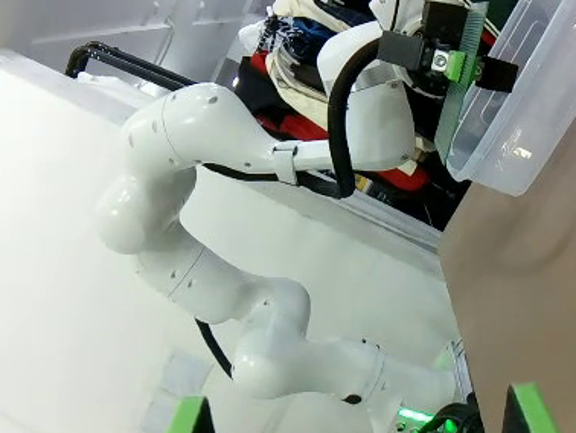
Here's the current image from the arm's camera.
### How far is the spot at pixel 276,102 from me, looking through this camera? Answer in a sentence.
It's about 2.18 m away.

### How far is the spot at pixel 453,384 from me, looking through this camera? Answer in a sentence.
It's about 0.93 m away.

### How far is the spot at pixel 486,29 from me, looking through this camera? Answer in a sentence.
It's about 1.65 m away.

